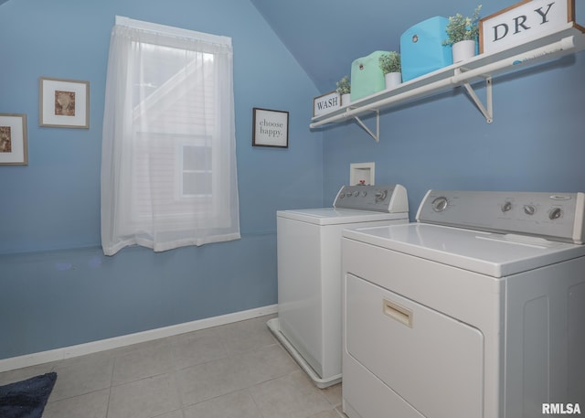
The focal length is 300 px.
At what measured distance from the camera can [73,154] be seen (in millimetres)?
1981

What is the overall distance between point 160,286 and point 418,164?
199 cm

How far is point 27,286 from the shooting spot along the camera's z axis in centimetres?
187

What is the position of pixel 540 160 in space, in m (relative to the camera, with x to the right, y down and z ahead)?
(1.06, -0.21, 1.30)

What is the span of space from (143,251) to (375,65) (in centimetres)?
199

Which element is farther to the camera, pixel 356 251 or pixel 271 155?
pixel 271 155

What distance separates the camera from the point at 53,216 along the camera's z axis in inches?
76.9

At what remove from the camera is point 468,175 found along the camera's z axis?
158 cm

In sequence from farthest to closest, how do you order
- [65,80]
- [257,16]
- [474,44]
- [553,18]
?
1. [257,16]
2. [65,80]
3. [474,44]
4. [553,18]

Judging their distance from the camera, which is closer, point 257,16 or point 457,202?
point 457,202

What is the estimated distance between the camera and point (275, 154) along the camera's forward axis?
8.71 feet

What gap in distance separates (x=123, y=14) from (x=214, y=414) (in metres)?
2.52

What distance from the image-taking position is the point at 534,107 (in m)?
1.31

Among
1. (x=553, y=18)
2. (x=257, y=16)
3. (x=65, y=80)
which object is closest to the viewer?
(x=553, y=18)

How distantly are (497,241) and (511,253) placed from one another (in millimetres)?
203

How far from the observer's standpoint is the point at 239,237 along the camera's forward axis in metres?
2.47

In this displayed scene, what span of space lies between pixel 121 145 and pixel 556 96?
234 cm

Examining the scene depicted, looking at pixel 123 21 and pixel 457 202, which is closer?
pixel 457 202

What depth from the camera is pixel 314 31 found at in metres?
2.28

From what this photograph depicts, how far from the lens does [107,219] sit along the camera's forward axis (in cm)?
200

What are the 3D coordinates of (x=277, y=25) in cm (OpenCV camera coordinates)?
(-12, -151, 250)

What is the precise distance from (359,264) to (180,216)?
146 cm

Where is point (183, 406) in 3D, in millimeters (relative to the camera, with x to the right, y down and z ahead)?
(-563, 1019, 1563)
